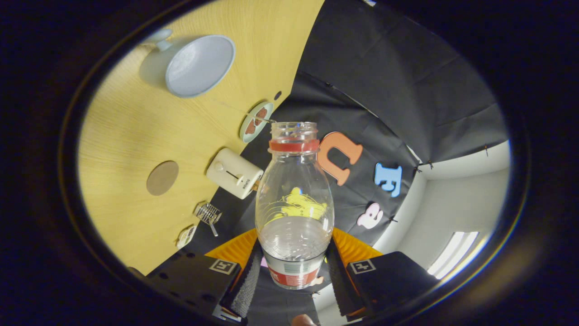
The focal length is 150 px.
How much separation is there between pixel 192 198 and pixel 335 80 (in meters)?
1.089

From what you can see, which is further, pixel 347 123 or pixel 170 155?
pixel 347 123

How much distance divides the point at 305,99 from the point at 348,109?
0.308 m

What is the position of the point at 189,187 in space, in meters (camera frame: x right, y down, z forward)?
(-0.405, 0.082, 0.467)

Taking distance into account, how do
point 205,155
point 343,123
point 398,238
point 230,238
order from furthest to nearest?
point 398,238
point 343,123
point 230,238
point 205,155

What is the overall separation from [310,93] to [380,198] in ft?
3.382

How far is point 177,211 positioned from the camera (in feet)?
1.445

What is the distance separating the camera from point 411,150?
3.377 feet

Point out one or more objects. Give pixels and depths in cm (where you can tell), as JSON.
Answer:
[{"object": "cup", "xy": [192, 65]}, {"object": "cream toaster", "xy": [234, 173], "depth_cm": 45.0}]

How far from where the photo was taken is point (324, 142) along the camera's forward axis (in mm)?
868

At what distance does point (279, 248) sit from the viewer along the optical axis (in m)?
0.095

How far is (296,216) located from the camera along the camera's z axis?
0.301 ft

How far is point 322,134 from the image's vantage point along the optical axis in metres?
0.861

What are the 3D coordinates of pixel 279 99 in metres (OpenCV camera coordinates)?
(-0.078, -0.440, 0.736)

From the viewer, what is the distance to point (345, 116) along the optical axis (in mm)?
882

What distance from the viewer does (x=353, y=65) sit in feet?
1.913

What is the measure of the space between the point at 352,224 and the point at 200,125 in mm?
1112

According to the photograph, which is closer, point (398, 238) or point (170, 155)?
point (170, 155)
